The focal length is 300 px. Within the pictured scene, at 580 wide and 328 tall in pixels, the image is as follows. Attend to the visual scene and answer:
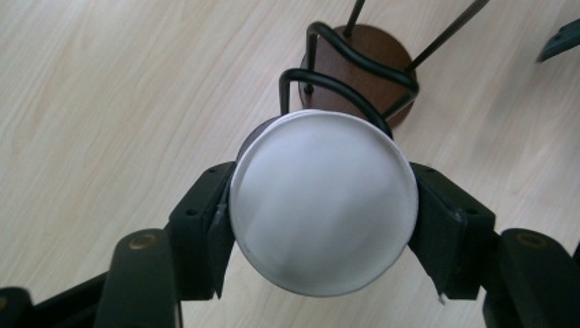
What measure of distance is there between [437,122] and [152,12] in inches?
11.30

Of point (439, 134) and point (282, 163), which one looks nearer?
point (282, 163)

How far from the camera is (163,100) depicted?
0.273 m

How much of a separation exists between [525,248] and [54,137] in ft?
1.111

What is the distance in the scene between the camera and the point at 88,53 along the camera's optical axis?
276 mm

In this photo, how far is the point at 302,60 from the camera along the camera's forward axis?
26.7 cm

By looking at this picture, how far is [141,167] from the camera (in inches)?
10.52

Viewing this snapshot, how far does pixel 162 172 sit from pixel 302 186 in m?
0.218

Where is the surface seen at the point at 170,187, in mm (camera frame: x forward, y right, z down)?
(266, -108, 21)

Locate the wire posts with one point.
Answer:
(361,60)

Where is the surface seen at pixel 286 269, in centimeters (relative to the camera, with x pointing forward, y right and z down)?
(8.4, -0.1, 3.0)

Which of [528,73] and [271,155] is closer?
[271,155]

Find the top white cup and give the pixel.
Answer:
(324,201)

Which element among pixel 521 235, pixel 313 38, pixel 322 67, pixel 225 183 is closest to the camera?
pixel 521 235

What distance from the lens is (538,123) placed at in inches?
10.86

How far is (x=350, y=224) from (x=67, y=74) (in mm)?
310

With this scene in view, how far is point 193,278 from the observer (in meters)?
0.071

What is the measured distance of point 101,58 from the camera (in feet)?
0.904

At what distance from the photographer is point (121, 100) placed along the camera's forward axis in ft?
0.893
